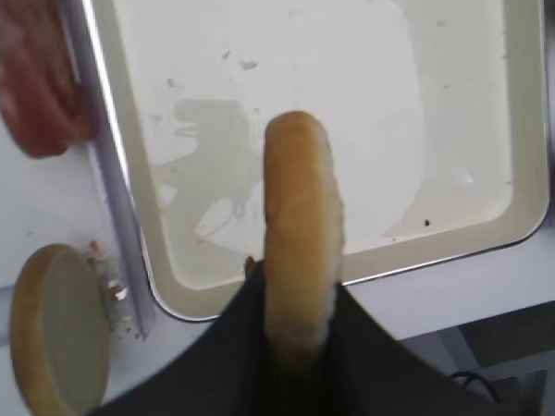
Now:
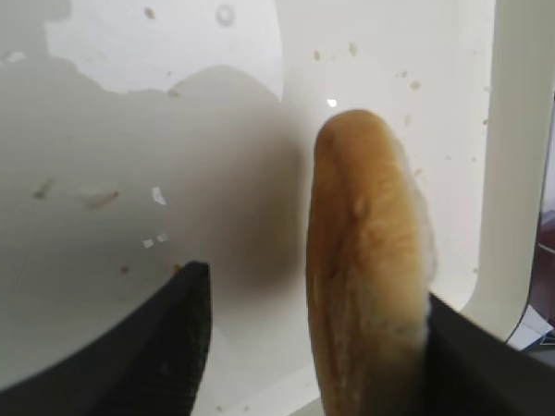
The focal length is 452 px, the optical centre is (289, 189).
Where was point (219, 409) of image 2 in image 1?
hidden
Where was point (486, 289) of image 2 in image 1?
[520, 199]
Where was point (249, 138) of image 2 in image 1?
[327, 42]
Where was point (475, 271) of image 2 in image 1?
[509, 183]
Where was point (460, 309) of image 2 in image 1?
[499, 216]
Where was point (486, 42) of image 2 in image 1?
[495, 2]
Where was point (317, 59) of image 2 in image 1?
[369, 2]
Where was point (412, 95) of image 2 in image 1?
[437, 31]
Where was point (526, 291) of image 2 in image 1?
[548, 192]
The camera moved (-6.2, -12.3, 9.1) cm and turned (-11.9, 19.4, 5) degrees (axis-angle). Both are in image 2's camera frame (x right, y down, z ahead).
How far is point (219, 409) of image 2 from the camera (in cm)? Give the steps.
Match in image 1: hidden, so can't triangulate
Estimated depth ≈ 18.2 cm
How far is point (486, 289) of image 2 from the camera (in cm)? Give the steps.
Match in image 1: (520, 199)
Lens distortion: small
With the camera's turn undone = (520, 199) rotated by (11.9, -19.4, -5) degrees = (348, 95)
Shift in y = 95 - 289 = -194 px
Pixels from centre = 95 - 189 = -94 px
Depth = (focal length × move down - pixels from centre × move ahead) / shift = (452 × (-12.3) - (-94) × 9.1) / (-194) = (-5559.6 - (-855.4)) / (-194) = -4704.2 / (-194) = 24.2 cm
